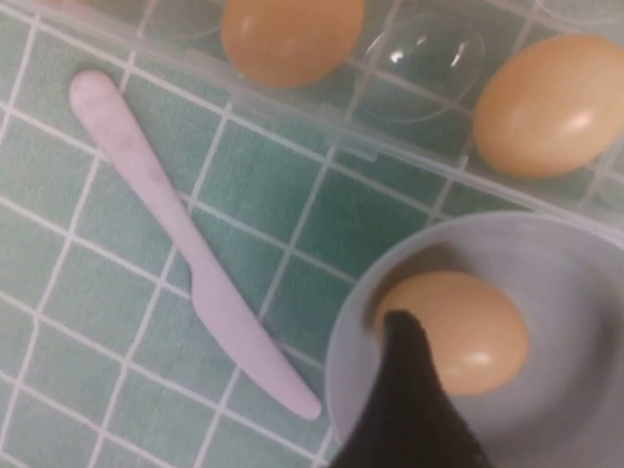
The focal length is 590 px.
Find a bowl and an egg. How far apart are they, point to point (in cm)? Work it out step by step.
Bowl: at (575, 292), depth ≈ 22.5 cm
Egg: at (478, 331), depth ≈ 20.3 cm
Gap in the image plane ≈ 4.5 cm
Depth gap = 22.5 − 20.3 = 2.2 cm
Distance = √(gap in the image plane² + depth gap²) = √(4.5² + 2.2²) = 5.0 cm
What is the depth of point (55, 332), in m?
0.278
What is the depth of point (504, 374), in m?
0.206
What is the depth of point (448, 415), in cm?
7.5
